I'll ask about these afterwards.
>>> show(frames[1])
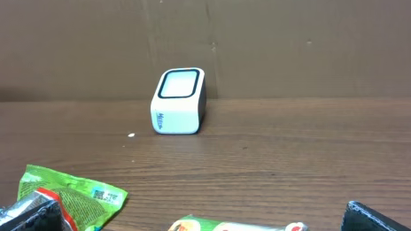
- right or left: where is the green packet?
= left
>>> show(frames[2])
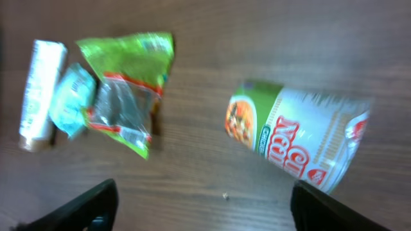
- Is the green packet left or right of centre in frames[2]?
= left
